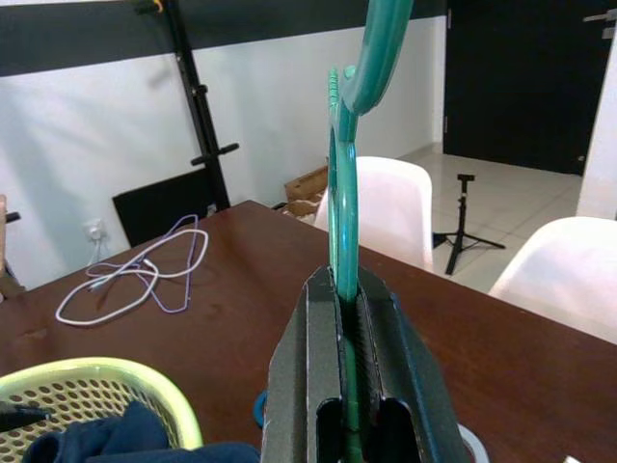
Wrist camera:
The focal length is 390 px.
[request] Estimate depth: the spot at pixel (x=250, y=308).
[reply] Maybe 557 millimetres.
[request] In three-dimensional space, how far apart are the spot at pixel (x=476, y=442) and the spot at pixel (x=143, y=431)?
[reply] Around 270 millimetres.
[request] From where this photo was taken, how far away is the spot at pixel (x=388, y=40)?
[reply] Roughly 64 millimetres.
